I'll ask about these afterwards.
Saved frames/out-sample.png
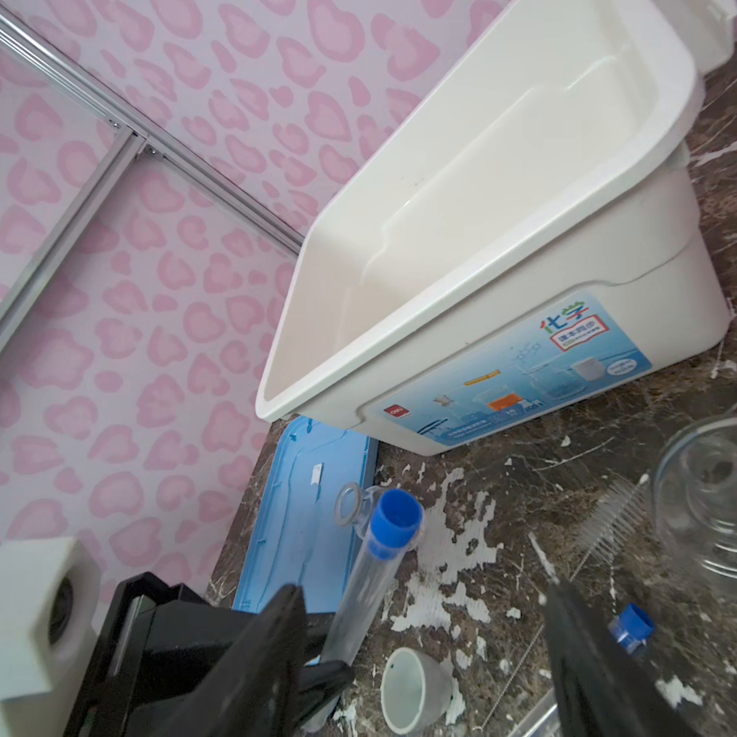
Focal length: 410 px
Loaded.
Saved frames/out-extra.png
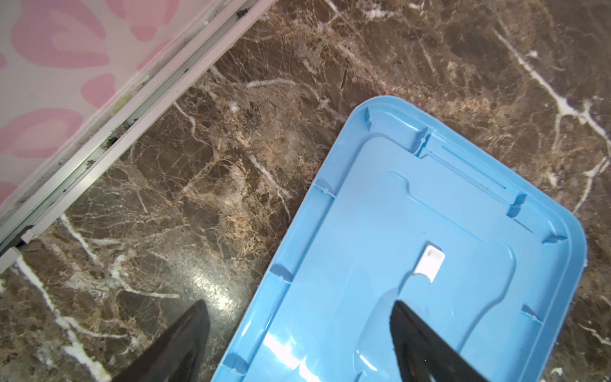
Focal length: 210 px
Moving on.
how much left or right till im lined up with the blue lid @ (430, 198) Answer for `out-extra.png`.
12 centimeters to the right.

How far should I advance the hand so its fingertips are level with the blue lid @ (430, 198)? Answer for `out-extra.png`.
11 centimeters.

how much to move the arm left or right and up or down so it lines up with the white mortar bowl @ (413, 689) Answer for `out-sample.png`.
0 centimeters to the left and 23 centimeters down.

